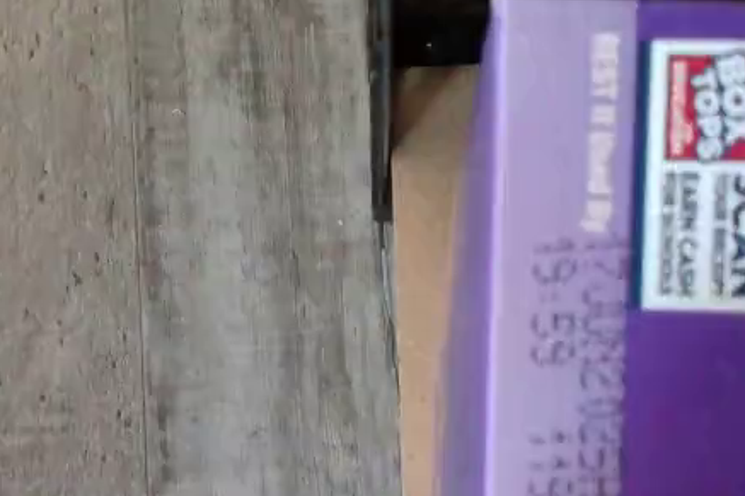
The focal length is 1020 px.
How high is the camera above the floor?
~37 cm
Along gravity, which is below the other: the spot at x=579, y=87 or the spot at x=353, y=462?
The spot at x=353, y=462
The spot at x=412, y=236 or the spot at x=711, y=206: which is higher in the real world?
The spot at x=711, y=206
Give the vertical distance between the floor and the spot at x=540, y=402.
~27 cm
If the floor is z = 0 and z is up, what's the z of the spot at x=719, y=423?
~28 cm
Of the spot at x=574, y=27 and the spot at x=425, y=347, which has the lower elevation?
The spot at x=425, y=347
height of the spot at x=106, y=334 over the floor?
~0 cm
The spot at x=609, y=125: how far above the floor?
~28 cm
